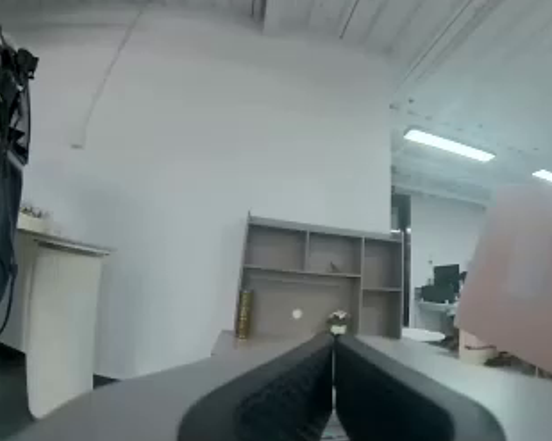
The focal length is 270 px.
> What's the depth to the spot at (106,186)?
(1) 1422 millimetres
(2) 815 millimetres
1
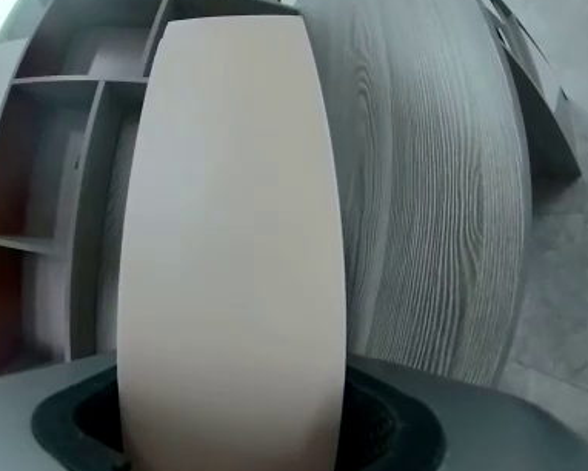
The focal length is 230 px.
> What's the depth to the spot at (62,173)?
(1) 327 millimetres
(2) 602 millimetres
1
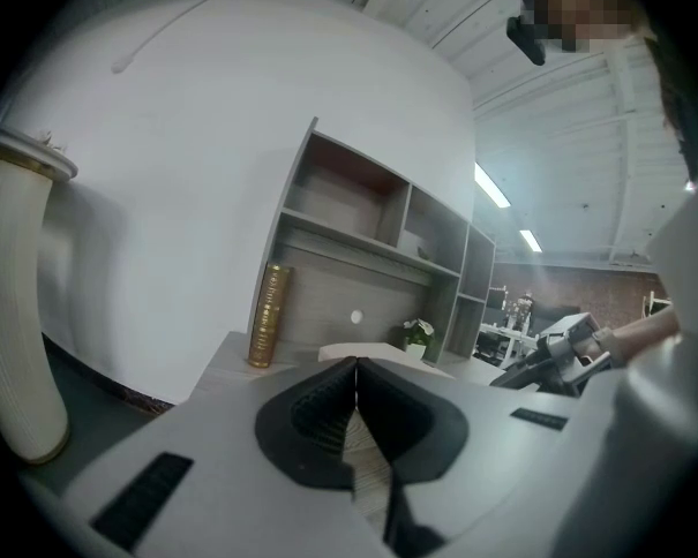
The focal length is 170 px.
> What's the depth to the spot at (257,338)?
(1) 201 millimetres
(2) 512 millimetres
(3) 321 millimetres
3
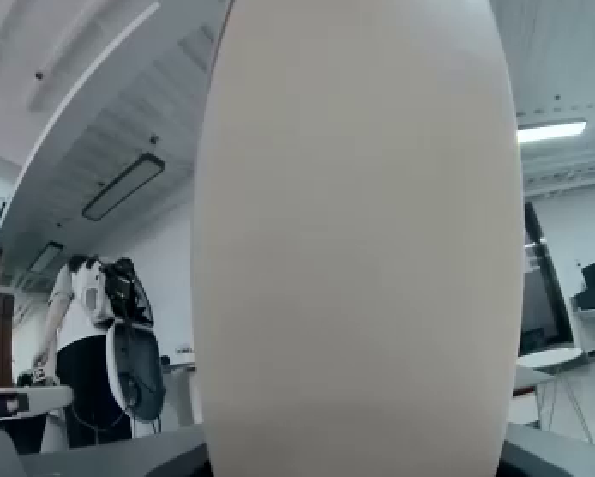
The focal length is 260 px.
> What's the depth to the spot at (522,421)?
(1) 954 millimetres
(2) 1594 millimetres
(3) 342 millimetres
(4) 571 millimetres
4
